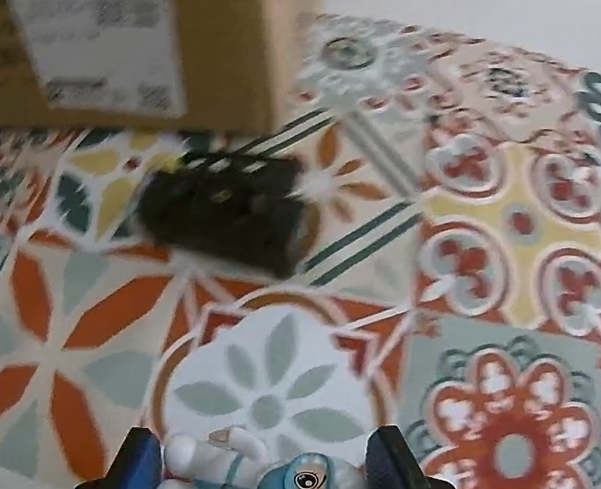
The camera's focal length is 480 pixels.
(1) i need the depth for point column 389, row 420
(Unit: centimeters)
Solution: About 16.0 cm.
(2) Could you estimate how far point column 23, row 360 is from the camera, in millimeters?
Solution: About 174 mm.
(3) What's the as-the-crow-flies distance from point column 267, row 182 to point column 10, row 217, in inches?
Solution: About 5.9 in.
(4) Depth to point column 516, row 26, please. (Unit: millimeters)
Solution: About 287 mm.
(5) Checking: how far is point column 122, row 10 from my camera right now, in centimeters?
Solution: About 16.7 cm.
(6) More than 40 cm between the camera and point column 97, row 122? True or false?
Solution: False.
